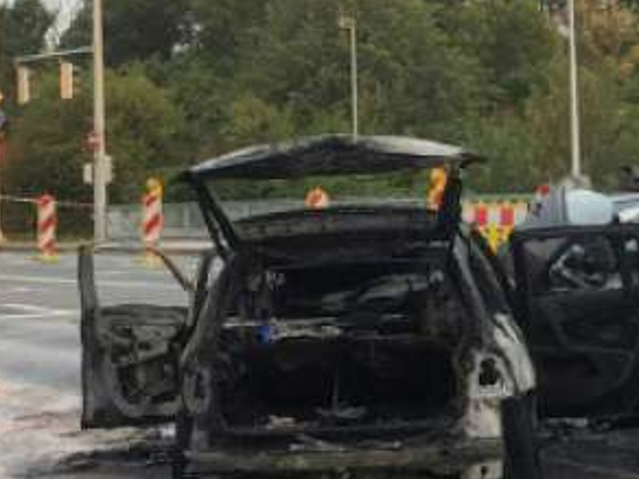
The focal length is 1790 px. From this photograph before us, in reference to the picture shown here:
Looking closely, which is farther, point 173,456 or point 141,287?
point 141,287

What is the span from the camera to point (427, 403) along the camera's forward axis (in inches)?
369

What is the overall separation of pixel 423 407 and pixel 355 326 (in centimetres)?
56

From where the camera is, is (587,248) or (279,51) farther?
(279,51)

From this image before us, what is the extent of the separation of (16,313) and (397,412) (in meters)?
14.4

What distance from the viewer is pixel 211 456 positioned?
8.76 metres

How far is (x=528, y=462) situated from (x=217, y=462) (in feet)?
4.96

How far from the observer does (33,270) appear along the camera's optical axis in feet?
116

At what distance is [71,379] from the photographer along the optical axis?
618 inches

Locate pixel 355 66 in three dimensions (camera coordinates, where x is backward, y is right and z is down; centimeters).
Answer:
(-7118, 143, -683)

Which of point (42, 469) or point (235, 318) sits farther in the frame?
point (42, 469)

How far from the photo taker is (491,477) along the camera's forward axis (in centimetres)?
871

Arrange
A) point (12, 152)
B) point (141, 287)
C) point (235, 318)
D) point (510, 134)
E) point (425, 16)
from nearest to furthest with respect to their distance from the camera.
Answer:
point (235, 318) < point (141, 287) < point (510, 134) < point (12, 152) < point (425, 16)

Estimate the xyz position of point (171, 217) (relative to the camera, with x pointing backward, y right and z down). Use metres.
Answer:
(-54.92, -4.36, -0.67)

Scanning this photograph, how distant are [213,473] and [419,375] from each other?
130 cm

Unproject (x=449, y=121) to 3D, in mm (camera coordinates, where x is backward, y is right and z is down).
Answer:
(-73231, 5293, -4822)

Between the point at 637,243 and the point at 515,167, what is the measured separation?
38.7 meters

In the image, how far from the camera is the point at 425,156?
8724 mm

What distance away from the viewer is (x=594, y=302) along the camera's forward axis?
397 inches

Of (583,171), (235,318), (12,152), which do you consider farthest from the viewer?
(12,152)

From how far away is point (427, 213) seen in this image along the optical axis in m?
9.31

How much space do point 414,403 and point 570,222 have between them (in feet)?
8.89

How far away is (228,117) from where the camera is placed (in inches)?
2863
